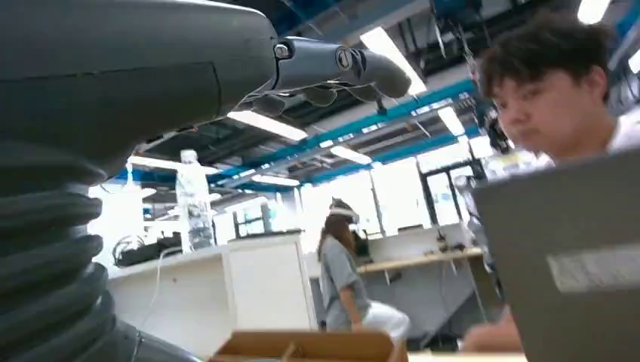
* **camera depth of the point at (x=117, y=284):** 93.6 centimetres
